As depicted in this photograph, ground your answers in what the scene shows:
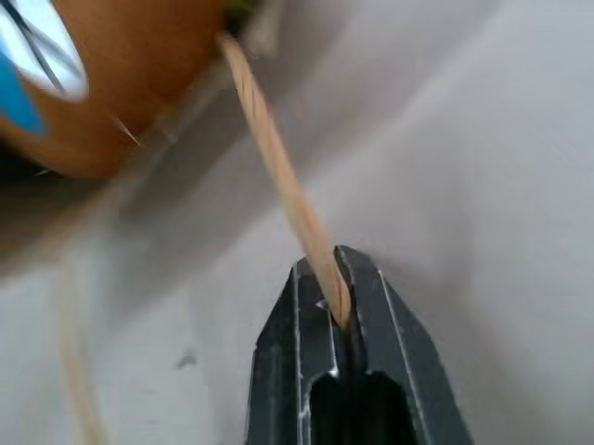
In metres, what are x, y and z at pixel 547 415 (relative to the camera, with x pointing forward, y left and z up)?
(0.071, -0.050, -0.038)

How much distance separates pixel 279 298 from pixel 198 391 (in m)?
0.059

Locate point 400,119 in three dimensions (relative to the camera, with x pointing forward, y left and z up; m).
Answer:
(0.109, -0.032, 0.031)

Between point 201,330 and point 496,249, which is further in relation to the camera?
point 201,330

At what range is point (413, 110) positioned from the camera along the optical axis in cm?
10.8

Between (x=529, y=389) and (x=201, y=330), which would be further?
(x=201, y=330)

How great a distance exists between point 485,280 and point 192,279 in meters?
0.093

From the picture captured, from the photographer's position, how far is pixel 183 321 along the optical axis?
12.5 centimetres

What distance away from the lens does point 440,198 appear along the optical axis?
0.096 meters

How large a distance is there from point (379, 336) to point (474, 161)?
5.9 cm

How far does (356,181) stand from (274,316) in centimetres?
5.4

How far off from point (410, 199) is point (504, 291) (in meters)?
0.032

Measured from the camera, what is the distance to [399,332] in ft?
0.209

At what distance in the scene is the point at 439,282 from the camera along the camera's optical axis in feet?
0.291

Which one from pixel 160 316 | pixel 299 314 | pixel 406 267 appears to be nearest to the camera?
pixel 299 314

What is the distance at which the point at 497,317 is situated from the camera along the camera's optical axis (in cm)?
8.1

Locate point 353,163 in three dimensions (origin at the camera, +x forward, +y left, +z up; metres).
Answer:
(0.111, -0.018, 0.018)

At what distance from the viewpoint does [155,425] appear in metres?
0.113

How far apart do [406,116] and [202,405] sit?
10.5 cm

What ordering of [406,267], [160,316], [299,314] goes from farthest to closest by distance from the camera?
[160,316], [406,267], [299,314]

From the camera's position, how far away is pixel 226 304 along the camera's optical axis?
0.389 ft

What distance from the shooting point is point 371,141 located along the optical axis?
0.111 meters
